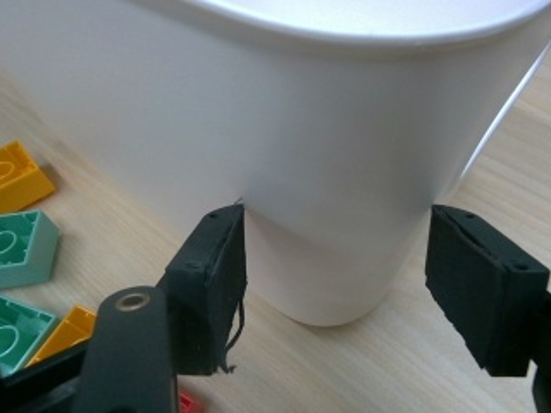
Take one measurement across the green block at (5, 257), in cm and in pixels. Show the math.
Actual size ≈ 3.6 cm
Endpoints: (0, 216), (10, 286)
Size in pixels = sqrt((10 - 0)^2 + (286 - 216)^2) = 71 px
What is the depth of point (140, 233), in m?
0.21
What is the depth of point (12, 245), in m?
0.18
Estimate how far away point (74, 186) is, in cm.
22.5
